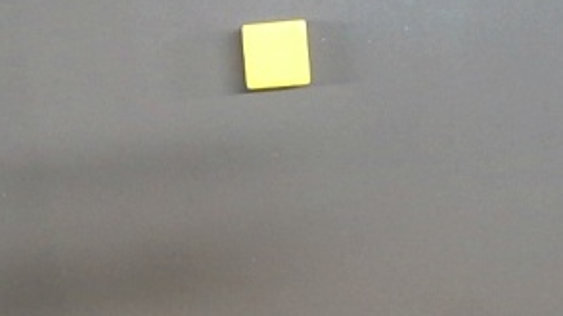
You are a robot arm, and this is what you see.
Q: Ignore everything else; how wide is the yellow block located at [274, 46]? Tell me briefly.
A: Best guess: 2.0 inches.
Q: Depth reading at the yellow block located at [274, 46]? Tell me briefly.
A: Looks like 22.9 inches.
